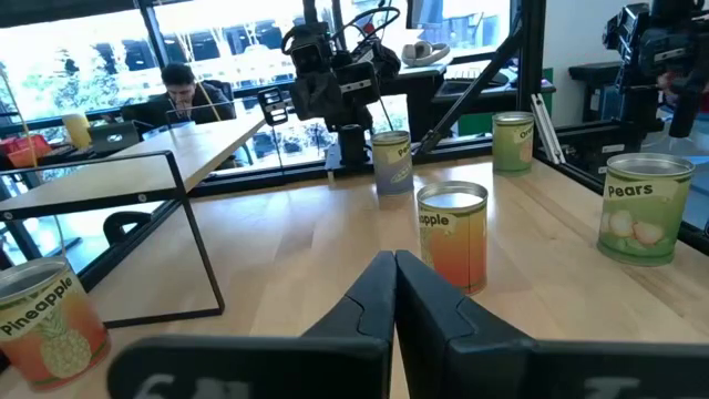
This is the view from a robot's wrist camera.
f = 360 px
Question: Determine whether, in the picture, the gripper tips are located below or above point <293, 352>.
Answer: above

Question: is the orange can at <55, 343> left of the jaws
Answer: yes

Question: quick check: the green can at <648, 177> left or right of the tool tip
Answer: right

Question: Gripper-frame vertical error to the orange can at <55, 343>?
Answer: down: 163 mm

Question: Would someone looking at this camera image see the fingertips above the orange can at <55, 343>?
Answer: yes

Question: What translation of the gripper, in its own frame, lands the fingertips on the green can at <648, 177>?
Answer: right: 258 mm, then down: 35 mm, then forward: 221 mm

